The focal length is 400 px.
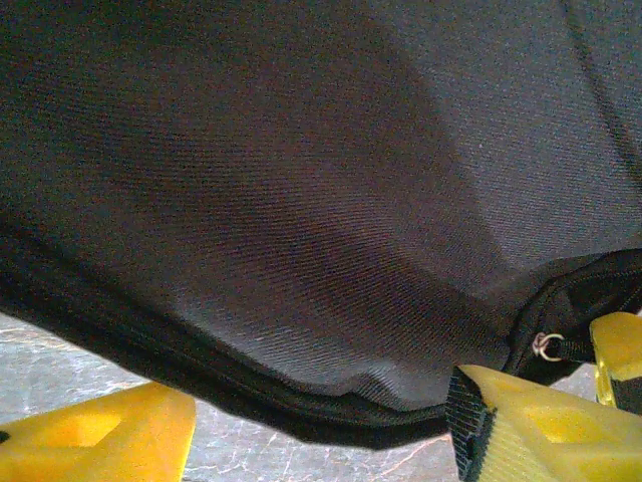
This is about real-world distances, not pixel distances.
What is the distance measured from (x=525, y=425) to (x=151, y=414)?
0.221 feet

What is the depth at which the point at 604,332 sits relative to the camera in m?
0.168

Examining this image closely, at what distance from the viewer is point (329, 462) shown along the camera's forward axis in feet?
0.943

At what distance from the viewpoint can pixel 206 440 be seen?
0.765 feet

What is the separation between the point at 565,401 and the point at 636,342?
0.117m

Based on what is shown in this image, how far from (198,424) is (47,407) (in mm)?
76

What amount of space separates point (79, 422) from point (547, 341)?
0.181 metres

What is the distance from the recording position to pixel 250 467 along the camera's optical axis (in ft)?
0.845

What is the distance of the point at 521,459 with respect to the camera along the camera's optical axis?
0.064m

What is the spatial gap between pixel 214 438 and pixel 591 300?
0.706 ft

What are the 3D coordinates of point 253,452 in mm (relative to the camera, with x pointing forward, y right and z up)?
(253, -41, -136)

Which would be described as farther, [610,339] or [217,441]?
[217,441]

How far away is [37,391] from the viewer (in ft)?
0.596

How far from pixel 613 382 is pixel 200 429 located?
0.204m

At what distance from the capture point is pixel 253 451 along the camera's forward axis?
25.2cm

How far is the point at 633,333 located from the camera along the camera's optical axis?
0.528 feet

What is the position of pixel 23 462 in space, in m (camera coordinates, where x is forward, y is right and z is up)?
(0.059, -0.044, -0.033)

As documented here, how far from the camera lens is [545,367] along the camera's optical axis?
0.613 feet

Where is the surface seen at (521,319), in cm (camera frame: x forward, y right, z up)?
(17.0, 8.9, -3.4)
